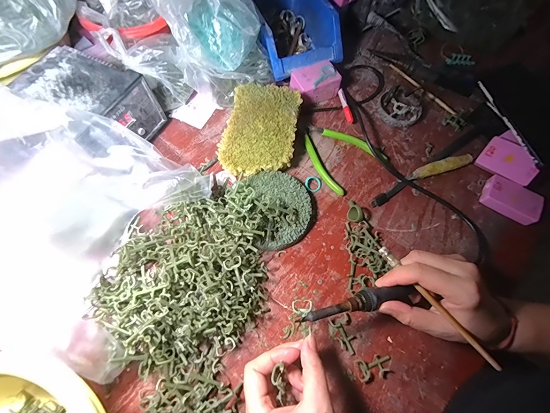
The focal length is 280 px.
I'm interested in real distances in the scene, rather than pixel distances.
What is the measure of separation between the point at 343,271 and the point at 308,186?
123mm

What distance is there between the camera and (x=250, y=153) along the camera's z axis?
372 millimetres

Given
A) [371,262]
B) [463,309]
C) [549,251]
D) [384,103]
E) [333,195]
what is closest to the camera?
[463,309]

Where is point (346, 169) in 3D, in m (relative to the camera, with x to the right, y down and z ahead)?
(0.104, -0.054, 0.409)

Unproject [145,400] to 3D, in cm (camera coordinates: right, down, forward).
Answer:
(-13.0, 19.4, 28.2)

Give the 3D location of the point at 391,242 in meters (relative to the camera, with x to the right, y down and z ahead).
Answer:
(0.152, 0.047, 0.367)

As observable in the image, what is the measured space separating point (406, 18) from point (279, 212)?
478mm

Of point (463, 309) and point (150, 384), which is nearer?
point (463, 309)

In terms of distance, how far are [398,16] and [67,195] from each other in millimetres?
637

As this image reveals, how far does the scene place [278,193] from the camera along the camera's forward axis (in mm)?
360

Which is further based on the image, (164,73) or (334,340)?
(164,73)

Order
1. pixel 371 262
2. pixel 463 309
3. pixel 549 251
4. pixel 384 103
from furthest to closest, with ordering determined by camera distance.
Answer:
pixel 549 251, pixel 384 103, pixel 371 262, pixel 463 309

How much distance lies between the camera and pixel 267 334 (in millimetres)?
315

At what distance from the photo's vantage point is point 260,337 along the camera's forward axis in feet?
1.029

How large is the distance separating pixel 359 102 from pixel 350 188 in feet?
0.539

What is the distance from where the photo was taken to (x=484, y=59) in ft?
1.621

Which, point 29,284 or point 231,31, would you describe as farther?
point 231,31

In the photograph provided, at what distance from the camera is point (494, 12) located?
0.473 metres

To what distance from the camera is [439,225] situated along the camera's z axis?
14.85 inches

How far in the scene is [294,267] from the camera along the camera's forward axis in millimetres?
347

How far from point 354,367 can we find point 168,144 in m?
0.374

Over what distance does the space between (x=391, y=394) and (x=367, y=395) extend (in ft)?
0.087

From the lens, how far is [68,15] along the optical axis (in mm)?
364
